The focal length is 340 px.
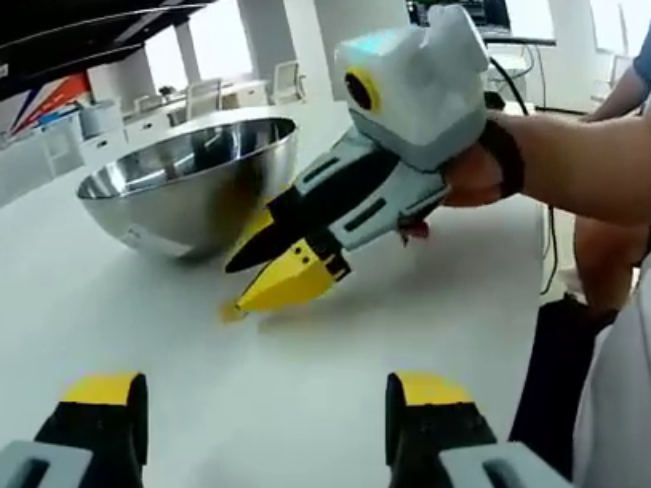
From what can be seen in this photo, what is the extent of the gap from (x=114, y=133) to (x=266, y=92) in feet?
5.747

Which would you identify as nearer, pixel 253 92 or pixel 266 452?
pixel 266 452

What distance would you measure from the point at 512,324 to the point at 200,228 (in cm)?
20.1

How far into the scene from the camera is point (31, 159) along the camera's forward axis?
969 mm

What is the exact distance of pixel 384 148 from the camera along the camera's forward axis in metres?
0.201

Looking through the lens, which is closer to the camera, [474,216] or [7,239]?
[474,216]

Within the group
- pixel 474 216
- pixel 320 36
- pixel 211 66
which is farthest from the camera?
pixel 211 66

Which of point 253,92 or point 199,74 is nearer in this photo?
point 253,92

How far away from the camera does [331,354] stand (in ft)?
0.574

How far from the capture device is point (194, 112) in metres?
2.460

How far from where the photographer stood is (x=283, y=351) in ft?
0.590

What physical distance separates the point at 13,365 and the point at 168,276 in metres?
0.159

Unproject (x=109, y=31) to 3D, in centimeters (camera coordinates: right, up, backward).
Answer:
(-365.7, 373.1, -414.2)

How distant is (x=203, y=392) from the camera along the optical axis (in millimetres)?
157

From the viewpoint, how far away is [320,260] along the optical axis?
0.178m

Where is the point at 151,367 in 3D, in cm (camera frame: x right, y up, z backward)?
(-10.0, -7.6, -17.3)

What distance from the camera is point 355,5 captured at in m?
3.802

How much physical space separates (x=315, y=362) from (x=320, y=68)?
4.581m

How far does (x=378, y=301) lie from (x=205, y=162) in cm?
22.1

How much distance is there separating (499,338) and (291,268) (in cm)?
12.2

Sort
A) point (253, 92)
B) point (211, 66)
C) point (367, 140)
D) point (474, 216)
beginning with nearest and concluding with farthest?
point (367, 140) < point (474, 216) < point (253, 92) < point (211, 66)

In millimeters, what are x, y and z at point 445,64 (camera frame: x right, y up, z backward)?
(62, 84, -141)

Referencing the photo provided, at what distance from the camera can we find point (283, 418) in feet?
0.467
